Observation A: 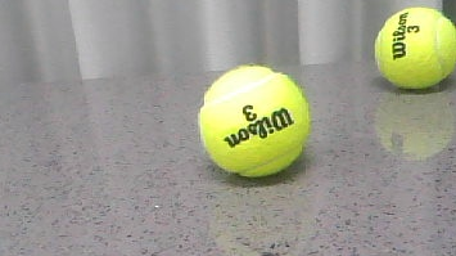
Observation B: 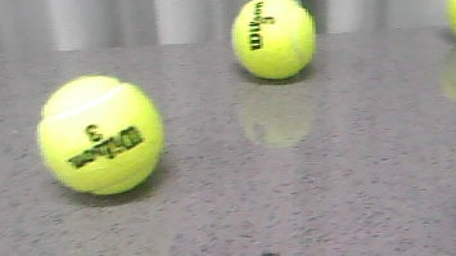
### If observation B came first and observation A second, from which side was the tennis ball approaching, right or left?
left

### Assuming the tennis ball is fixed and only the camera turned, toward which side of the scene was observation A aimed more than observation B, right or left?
left

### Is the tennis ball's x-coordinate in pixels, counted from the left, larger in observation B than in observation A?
no

